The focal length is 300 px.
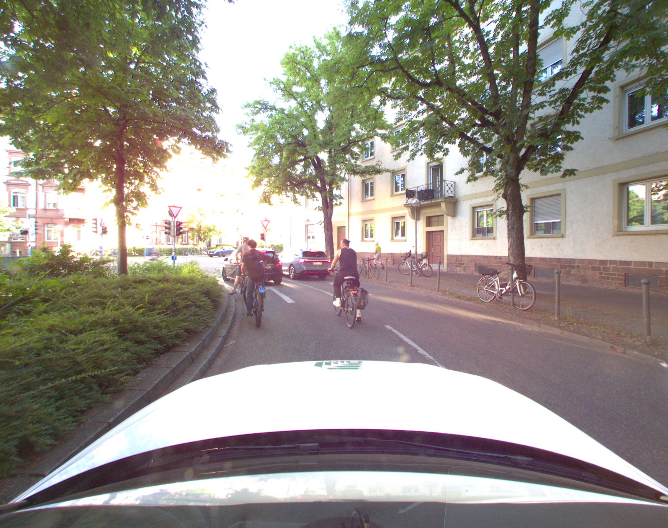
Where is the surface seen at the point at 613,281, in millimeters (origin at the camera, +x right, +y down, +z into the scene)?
(8954, 543, 9561)

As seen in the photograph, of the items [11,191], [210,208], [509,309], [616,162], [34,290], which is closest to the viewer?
[34,290]

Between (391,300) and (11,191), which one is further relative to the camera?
(11,191)

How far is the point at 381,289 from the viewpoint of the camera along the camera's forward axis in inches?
446

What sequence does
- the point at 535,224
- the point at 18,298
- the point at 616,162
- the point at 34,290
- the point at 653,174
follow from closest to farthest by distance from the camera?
the point at 18,298, the point at 34,290, the point at 653,174, the point at 616,162, the point at 535,224

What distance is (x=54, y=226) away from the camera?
1359 inches

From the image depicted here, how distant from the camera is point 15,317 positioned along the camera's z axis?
3.78 meters

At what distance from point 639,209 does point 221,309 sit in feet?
41.6

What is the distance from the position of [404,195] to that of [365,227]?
14.8 feet

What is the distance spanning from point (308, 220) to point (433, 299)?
16.0 meters

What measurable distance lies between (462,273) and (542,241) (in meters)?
3.93

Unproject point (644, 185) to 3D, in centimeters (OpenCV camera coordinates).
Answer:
(933, -233, 879)

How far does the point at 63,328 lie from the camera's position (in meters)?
3.03

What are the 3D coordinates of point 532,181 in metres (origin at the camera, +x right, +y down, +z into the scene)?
(8.14, -3.35, 12.04)

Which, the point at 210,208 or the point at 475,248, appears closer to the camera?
the point at 475,248

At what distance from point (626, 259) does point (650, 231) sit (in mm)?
1018

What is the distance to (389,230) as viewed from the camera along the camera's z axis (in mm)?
20412

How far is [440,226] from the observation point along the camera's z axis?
16.9m

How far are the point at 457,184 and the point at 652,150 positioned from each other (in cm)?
781

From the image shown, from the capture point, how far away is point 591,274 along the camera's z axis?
10.2 m

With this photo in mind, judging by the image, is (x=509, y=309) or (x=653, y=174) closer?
(x=509, y=309)

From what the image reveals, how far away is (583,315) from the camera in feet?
21.0

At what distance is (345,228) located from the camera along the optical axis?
2629 cm
